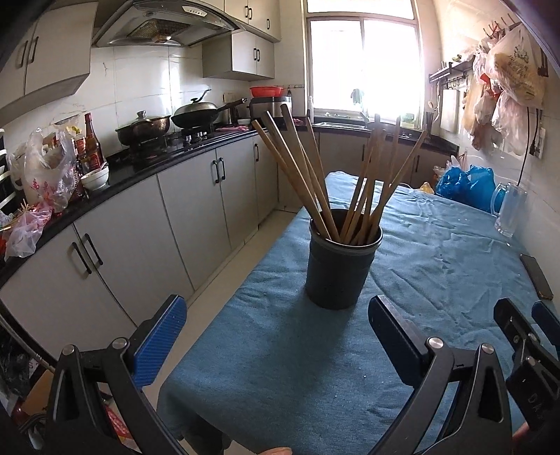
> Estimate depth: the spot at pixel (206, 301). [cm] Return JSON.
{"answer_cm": 112.2}
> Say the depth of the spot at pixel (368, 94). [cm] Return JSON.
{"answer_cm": 162.0}
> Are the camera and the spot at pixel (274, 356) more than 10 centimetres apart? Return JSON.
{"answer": true}
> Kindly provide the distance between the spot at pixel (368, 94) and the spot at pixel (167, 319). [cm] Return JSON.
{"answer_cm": 226.8}
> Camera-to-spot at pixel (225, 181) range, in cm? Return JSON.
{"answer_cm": 117.9}
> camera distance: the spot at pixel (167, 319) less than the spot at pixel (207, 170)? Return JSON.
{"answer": true}
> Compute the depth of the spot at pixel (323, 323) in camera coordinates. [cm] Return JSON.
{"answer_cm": 23.3}
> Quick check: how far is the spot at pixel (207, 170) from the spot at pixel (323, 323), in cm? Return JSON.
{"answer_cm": 97.0}
